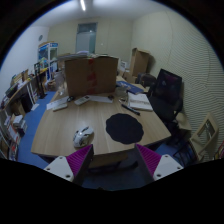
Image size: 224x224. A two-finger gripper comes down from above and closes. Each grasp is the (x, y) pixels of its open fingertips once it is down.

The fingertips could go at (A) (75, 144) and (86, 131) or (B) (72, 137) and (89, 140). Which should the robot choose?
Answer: B

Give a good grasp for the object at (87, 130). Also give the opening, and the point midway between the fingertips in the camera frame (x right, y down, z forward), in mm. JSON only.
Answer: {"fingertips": [[73, 134], [89, 140]], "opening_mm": 89, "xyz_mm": [-143, 120, 378]}

